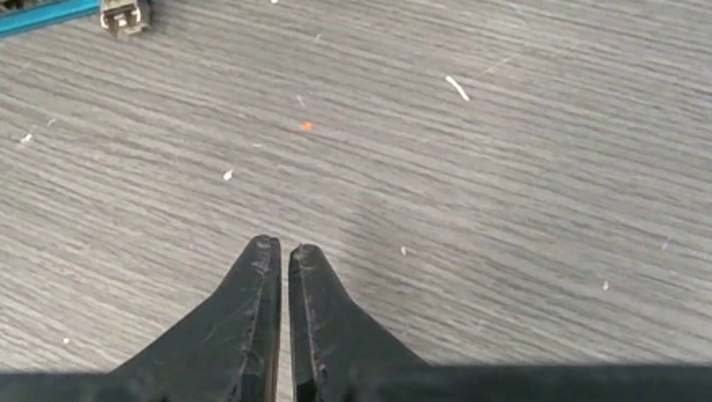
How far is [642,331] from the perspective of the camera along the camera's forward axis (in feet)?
0.65

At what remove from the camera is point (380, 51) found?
22.0 centimetres

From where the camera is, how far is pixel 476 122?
0.21 meters

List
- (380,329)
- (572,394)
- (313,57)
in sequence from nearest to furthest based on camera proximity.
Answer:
(572,394), (380,329), (313,57)

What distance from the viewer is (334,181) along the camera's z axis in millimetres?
218

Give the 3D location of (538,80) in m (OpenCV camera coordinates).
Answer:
(0.053, -0.036, 0.211)

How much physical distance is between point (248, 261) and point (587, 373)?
0.10 meters

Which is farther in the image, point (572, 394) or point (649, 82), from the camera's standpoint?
point (649, 82)

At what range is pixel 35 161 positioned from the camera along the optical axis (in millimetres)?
238

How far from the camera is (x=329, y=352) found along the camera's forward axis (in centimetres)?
8.7

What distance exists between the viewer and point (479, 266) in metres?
0.21

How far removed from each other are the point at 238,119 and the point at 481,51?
0.08 metres

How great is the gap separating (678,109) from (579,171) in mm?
32

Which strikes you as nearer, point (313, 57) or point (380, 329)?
point (380, 329)

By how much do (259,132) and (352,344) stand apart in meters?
0.14

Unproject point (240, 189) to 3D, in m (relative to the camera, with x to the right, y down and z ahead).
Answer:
(-0.037, -0.004, 0.223)

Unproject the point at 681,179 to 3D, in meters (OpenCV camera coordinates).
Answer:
(0.089, -0.006, 0.201)

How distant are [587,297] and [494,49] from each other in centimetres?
7.6

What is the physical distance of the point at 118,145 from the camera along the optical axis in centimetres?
23.3

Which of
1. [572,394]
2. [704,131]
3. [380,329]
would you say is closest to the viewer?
[572,394]

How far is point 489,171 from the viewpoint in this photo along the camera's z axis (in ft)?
0.69

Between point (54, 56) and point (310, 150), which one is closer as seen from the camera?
point (310, 150)

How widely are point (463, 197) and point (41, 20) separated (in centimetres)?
15.9
